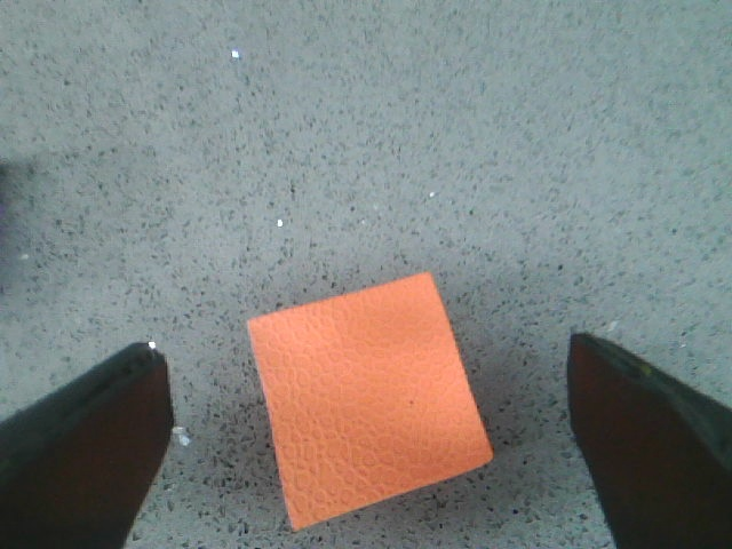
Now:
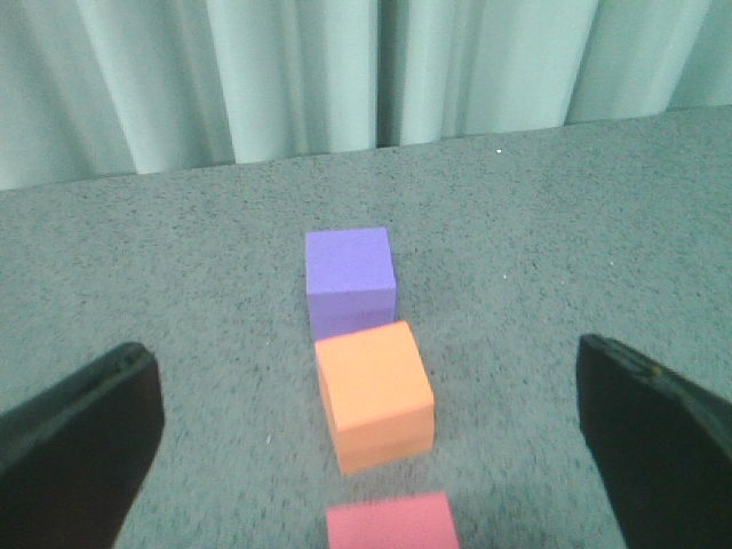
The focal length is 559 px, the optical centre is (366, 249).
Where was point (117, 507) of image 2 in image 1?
on the gripper
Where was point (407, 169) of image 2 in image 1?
out of view
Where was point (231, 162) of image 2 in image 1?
out of view
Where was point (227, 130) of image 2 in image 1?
out of view
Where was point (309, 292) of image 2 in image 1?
out of view
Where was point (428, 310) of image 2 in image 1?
[63, 280]
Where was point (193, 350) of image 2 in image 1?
out of view
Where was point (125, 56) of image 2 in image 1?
out of view
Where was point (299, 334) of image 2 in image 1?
out of view
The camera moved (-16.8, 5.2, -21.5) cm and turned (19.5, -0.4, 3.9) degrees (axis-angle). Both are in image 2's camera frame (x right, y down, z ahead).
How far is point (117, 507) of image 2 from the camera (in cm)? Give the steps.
Same point in image 1: it moves with the camera, so can't triangulate
Depth: about 8.6 cm
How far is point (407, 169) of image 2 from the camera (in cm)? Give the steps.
Same point in image 1: out of view, so can't triangulate
Depth: about 55.6 cm
